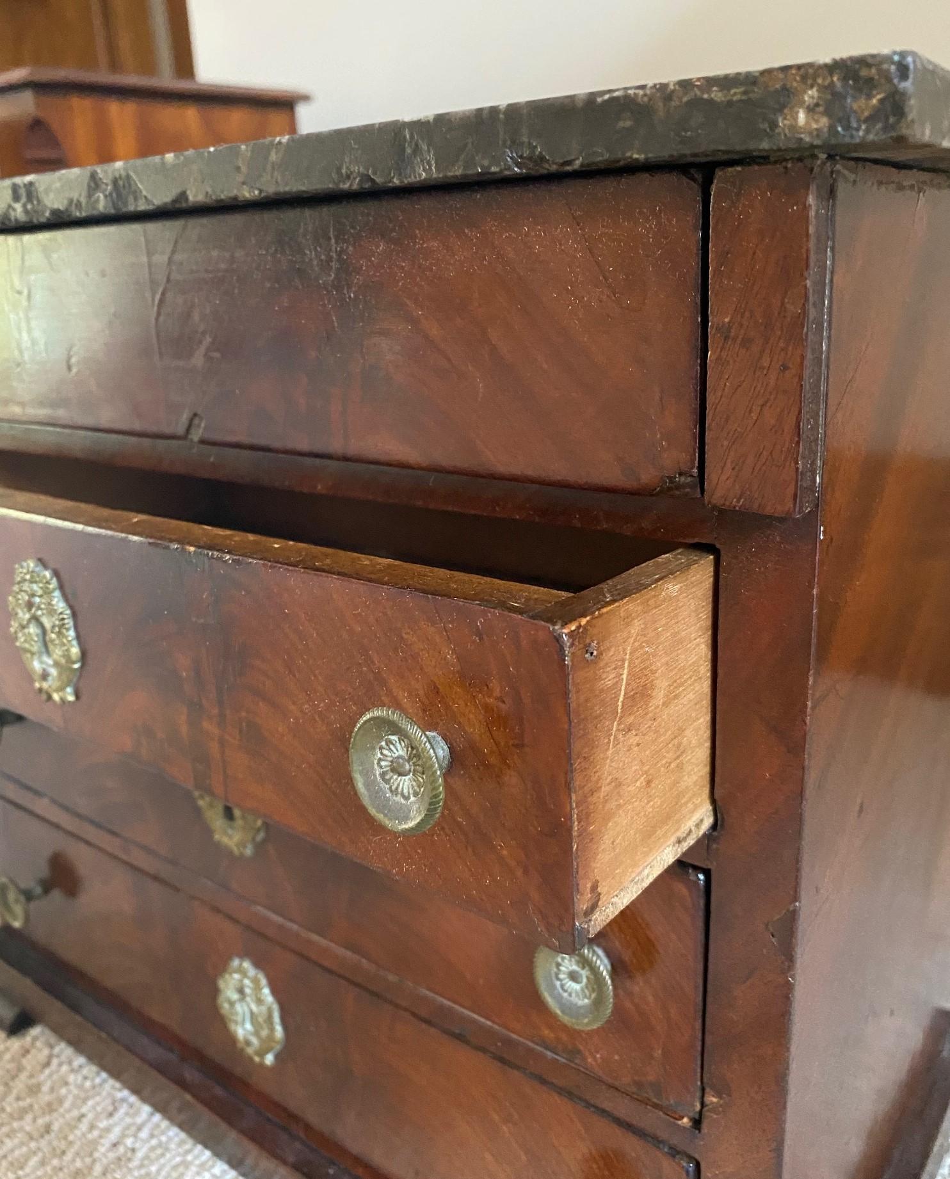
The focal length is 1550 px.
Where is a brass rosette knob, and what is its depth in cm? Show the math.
Pixel: (399, 770)
Edge pixels: (375, 708), (421, 830)
Size in the image = sqrt((421 - 375)^2 + (830 - 708)^2) = 130 px
Physical size ≈ 3.8 cm
Depth = focal length * physical size / size in the image = 1550 * 3.8 / 130 = 45.3 cm
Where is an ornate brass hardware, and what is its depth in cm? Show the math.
Pixel: (45, 631)
Edge pixels: (26, 561), (64, 703)
Size in the image = sqrt((64 - 26)^2 + (703 - 561)^2) = 147 px
Physical size ≈ 5.3 cm
Depth = focal length * physical size / size in the image = 1550 * 5.3 / 147 = 55.9 cm
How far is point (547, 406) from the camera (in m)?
0.472
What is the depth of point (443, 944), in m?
0.599
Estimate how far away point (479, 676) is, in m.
0.426
